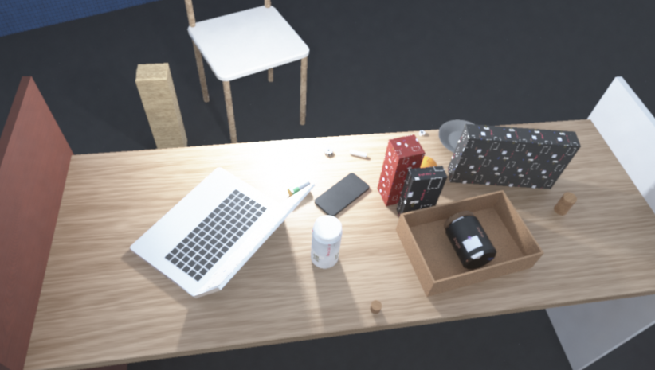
- Roughly how far is the laptop at (213, 232) from the box at (398, 166) in the actual scene (cm)?
- 50 centimeters
- Depth estimate for the jar at (326, 241), please. In cm, please.
- About 109 centimeters.
- If I'm looking through this camera, how far away is the laptop at (213, 232) (cm)?
- Approximately 122 centimeters.
- Please determine whether the box at (398, 166) is closer to the camera than pixel (442, 149). Answer yes or no.
- yes
- 320 centimeters — is the cylinder at (565, 204) closer than that to the camera? Answer yes or no.
- yes
